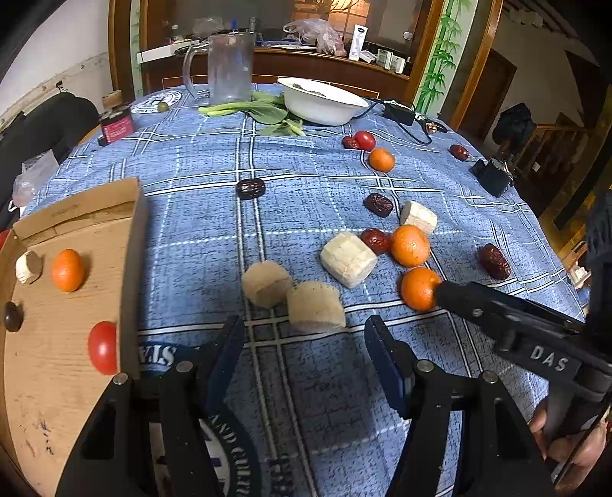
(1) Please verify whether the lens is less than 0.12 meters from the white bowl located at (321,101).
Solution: No
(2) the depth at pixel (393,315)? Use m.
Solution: 0.158 meters
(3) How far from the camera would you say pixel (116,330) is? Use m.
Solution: 0.087 meters
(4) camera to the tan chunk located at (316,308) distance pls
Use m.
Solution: 0.125 meters
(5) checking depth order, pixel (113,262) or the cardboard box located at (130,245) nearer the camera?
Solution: The cardboard box located at (130,245)
